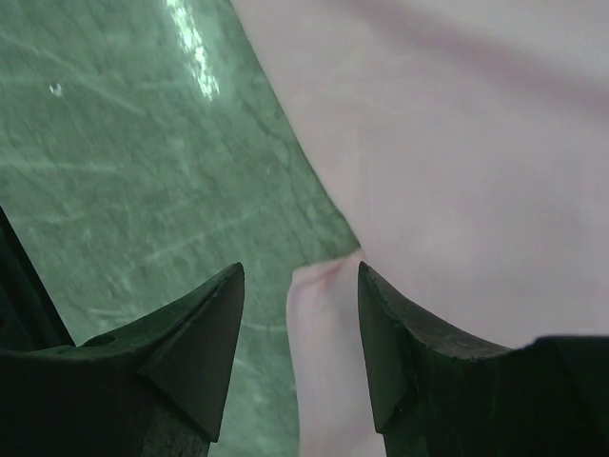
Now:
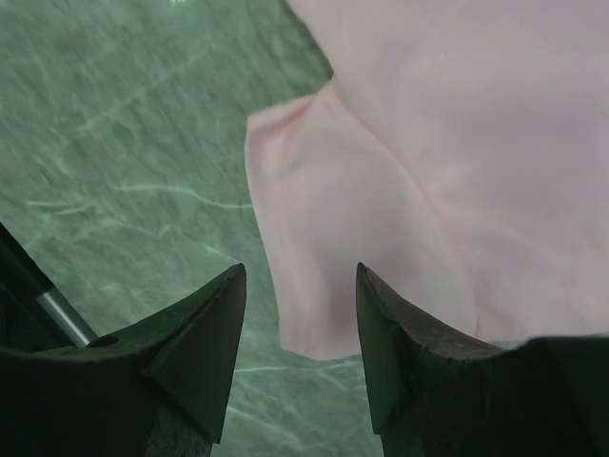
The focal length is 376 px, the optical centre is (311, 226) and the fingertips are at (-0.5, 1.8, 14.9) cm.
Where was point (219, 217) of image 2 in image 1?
[249, 335]
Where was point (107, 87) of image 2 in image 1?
[175, 229]
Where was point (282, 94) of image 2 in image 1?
[311, 246]
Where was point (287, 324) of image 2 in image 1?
[307, 436]
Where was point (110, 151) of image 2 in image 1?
[168, 276]
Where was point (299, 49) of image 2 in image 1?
[327, 216]
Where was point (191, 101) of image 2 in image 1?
[240, 245]
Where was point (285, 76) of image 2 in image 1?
[315, 234]
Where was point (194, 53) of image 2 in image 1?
[247, 212]
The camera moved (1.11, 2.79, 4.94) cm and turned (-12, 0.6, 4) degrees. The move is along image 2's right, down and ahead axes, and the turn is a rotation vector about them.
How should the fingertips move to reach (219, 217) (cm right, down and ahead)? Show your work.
Match in image 1: (249, 335)
Lens distortion: small
With the camera's turn undone = (249, 335) rotated by (12, -0.6, -4) degrees = (252, 258)
Shift in y = 258 − 217 = 41 px
Pixels from centre = 258 − 226 = 32 px
Depth = (focal length × move down − pixels from centre × move ahead) ÷ shift = (376 × 2.79 − 32 × 4.94) ÷ 41 = (1049.04 − 158.08) ÷ 41 = 890.96 ÷ 41 = 21.7 cm
Right of the camera = (x − centre x) × depth ÷ focal length = (219 − 311) × 21.7 ÷ 376 = -5.3 cm
Down from the camera = (y − centre y) × depth ÷ focal length = (217 − 226) × 21.7 ÷ 376 = -0.5 cm
Offset = (right, down, depth) − fingertips = (-5.3, -0.5, 21.7) − (-0.5, 1.8, 14.9) = (-4.8, -2.3, 6.8) cm
Between the fingers? no
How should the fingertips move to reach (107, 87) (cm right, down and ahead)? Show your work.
Match in image 1: (175, 229)
Lens distortion: small
With the camera's turn undone = (175, 229) rotated by (12, -0.6, -4) degrees = (166, 159)
Shift in y = 159 − 87 = 72 px
Pixels from centre = 159 − 226 = -67 px
Depth = (focal length × move down − pixels from centre × move ahead) ÷ shift = (376 × 2.79 − (-67) × 4.94) ÷ 72 = (1049.04 − (-330.98)) ÷ 72 = 1380.02 ÷ 72 = 19.2 cm
Right of the camera ≈ -10.6 cm
Down from the camera ≈ -7.2 cm
Offset = (right, down, depth) − fingertips = (-10.6, -7.2, 19.2) − (-0.5, 1.8, 14.9) = (-10.1, -9.0, 4.3) cm
Between the fingers? no
